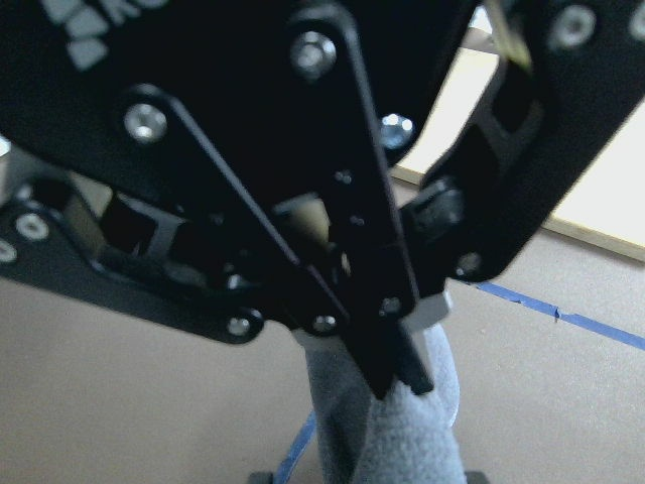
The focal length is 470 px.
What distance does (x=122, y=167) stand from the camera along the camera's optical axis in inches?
3.15

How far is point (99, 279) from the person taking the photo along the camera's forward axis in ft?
0.32

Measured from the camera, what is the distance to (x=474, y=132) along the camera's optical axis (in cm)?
9.8

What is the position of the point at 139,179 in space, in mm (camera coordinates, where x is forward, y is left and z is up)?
(82, 32, 11)

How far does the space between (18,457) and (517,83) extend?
382mm

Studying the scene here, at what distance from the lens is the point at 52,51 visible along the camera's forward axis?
67 mm

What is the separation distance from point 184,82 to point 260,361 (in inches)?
11.99

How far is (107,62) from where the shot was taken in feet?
0.22

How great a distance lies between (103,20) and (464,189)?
73 mm

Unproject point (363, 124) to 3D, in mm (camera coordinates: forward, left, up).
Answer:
(76, -6, 19)

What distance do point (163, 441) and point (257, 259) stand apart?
275 mm

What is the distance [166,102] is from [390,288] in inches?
2.47

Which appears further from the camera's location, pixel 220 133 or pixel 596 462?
pixel 596 462

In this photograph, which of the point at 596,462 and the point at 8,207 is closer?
the point at 8,207

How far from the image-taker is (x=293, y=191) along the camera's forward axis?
0.09 m

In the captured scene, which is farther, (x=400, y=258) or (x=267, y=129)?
(x=400, y=258)

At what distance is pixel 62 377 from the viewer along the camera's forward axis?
355 millimetres

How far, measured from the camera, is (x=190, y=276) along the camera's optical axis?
0.354 ft

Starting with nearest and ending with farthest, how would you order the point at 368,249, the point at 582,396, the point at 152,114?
1. the point at 152,114
2. the point at 368,249
3. the point at 582,396

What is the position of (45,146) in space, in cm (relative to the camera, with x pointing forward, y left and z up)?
(7.7, 4.6, 1.5)

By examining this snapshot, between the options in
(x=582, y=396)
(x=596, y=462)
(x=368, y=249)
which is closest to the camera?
(x=368, y=249)

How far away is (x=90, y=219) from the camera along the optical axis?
9.6 centimetres

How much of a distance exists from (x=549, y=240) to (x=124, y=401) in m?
0.37
